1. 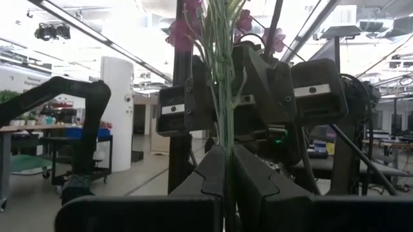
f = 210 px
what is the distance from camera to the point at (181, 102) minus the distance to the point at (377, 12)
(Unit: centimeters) -304
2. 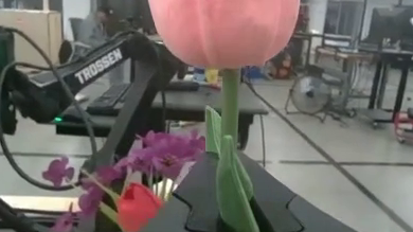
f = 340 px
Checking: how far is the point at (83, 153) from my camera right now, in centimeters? 314
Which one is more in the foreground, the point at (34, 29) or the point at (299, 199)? point at (299, 199)
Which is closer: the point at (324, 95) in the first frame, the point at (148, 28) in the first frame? point at (324, 95) in the first frame
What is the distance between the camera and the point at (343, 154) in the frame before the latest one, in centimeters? 44
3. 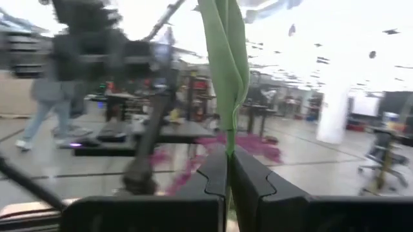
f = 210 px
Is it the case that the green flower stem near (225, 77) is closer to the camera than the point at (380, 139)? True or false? true
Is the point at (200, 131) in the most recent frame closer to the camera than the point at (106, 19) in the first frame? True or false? true
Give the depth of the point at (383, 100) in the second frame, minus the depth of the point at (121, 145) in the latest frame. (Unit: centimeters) 372
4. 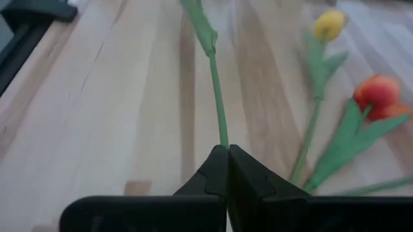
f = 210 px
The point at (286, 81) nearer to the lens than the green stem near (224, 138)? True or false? false
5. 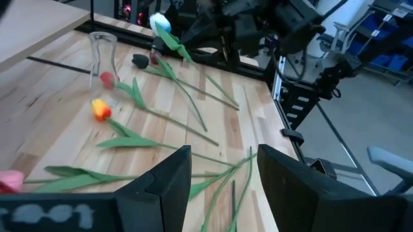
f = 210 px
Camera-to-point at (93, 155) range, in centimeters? 35
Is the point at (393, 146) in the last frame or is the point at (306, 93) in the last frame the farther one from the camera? point at (393, 146) in the last frame
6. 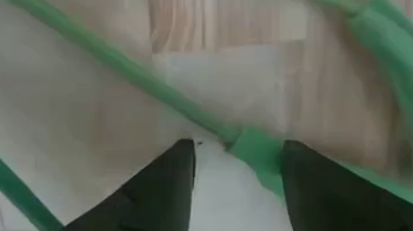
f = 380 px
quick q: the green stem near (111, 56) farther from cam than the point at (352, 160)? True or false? false
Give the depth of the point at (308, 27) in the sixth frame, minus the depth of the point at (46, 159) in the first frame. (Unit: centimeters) -331
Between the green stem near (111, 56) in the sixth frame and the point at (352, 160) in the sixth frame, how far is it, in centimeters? 8
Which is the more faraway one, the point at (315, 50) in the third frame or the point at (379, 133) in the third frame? point at (315, 50) in the third frame
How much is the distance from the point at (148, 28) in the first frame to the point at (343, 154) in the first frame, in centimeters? 392
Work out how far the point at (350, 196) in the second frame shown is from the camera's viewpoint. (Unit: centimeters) 274
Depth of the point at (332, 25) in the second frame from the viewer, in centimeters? 507
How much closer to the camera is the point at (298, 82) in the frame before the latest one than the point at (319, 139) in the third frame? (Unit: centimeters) 412
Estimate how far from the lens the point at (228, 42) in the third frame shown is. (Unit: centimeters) 9
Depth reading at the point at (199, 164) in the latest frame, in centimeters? 11
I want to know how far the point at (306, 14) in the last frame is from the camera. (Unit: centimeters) 10
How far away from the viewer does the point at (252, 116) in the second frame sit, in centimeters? 123
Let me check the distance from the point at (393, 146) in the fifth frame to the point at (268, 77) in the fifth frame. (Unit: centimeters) 278
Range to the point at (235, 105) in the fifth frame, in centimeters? 59
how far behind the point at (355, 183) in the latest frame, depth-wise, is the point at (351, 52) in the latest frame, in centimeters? 3
